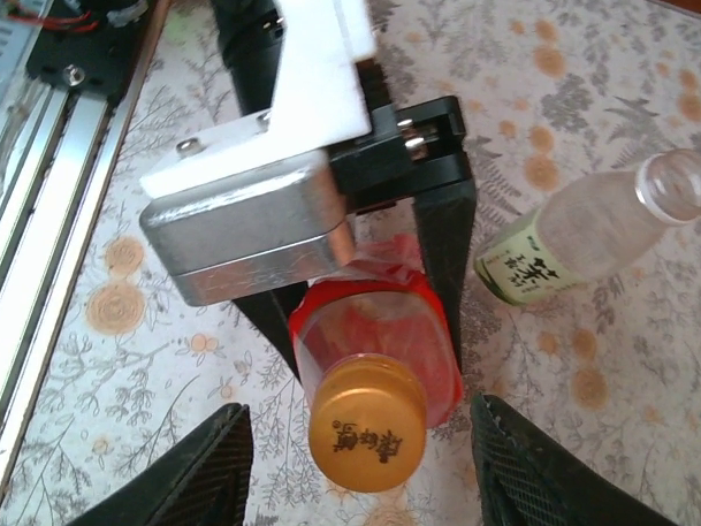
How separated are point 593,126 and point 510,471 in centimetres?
52.2

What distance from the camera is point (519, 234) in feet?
1.02

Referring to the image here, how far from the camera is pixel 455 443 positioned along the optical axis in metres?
0.36

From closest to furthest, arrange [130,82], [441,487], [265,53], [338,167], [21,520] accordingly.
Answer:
[338,167] → [265,53] → [21,520] → [441,487] → [130,82]

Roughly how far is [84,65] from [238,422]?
1.274 ft

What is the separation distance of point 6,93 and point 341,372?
0.39 m

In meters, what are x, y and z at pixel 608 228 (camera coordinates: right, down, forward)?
(0.150, -0.020, 0.259)

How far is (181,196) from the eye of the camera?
0.09 metres

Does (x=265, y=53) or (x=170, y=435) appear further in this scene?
(x=170, y=435)

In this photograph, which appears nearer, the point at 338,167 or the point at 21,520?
the point at 338,167

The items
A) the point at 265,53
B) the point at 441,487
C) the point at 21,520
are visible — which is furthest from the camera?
the point at 441,487

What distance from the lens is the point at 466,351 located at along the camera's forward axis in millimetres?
385

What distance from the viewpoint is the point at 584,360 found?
409mm

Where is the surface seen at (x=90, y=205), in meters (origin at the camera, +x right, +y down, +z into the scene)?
(-0.200, -0.044, 0.344)

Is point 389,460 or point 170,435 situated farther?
point 170,435

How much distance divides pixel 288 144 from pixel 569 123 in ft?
1.60

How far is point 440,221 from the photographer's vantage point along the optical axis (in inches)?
5.72

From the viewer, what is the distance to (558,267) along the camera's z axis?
0.967 ft

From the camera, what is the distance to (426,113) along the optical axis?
142 mm

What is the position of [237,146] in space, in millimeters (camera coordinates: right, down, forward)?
(-23, -23, 91)

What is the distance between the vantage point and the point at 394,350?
14.2cm

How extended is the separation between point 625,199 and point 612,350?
23.2 centimetres

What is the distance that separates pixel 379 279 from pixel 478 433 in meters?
0.08
